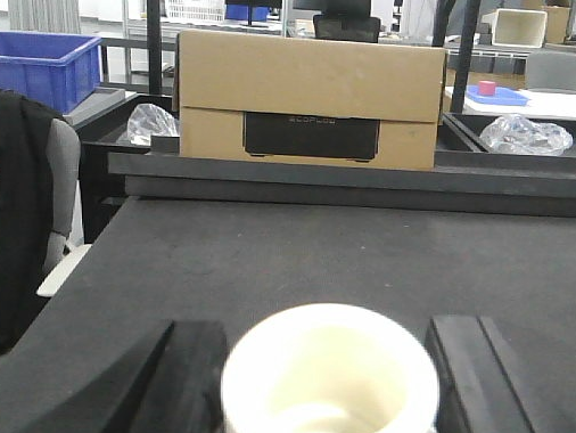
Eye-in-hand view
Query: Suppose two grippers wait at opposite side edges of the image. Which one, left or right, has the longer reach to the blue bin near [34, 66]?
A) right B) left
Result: A
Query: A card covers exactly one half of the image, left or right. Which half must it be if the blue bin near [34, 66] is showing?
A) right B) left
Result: A
